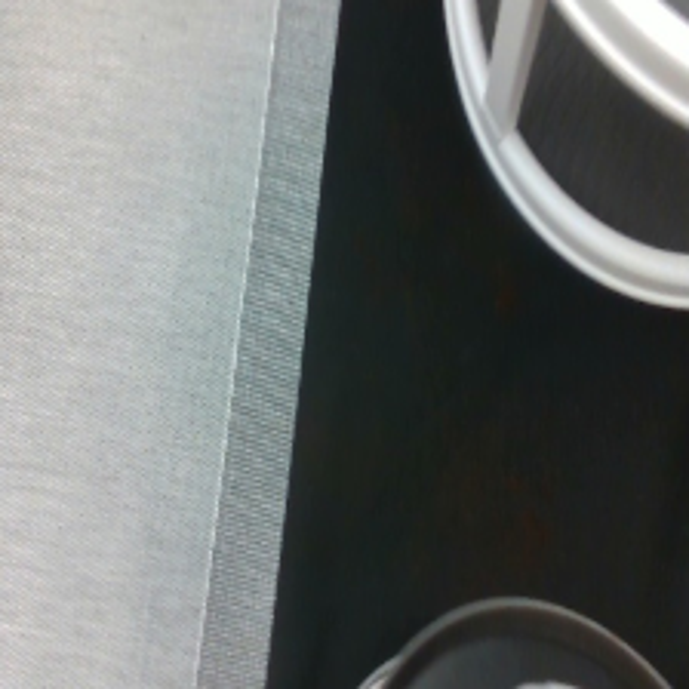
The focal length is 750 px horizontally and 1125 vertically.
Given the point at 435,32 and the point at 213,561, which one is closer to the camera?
the point at 213,561

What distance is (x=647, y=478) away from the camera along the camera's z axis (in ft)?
1.512

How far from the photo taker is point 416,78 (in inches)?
19.92

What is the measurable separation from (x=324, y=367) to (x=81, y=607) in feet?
0.582

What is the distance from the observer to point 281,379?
481mm

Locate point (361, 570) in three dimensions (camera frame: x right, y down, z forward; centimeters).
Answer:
(0.3, 9.1, 46.0)

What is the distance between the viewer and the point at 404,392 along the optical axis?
0.476m

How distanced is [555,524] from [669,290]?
116 mm

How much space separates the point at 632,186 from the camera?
47.2cm

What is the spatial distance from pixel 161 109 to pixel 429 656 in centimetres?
38.0

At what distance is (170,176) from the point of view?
0.505 metres

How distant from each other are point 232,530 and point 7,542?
13.9cm

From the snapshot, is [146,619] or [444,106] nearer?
[146,619]

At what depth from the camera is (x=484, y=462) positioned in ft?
1.532

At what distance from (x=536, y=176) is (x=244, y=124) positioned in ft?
0.633

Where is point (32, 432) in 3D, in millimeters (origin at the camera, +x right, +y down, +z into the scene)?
(-205, 37, 484)

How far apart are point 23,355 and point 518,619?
0.386 m

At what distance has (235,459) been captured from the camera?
1.558 ft

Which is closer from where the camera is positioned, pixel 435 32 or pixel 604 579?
pixel 604 579

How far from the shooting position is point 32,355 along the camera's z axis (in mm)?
491

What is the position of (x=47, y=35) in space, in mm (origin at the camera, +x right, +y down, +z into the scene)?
(-212, -142, 526)
